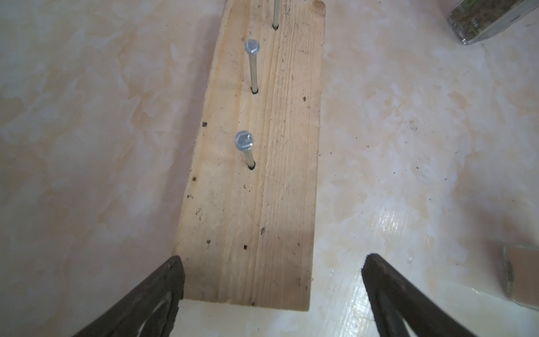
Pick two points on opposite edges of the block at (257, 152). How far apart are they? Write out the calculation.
Physical span ≈ 8.0 cm
Edge pixels: (194, 148), (318, 156)
Span in the image = sqrt((318 - 194)^2 + (156 - 148)^2) = 124 px
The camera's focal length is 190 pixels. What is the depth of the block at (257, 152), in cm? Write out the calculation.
Depth = focal length * physical span / span in the image = 190 * 8.0 / 124 = 12.3 cm
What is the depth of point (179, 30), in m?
0.182
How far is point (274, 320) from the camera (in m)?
0.135
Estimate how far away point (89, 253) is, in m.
0.134
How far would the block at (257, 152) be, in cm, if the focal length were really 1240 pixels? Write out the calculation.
Depth = focal length * physical span / span in the image = 1240 * 8.0 / 124 = 80.0 cm
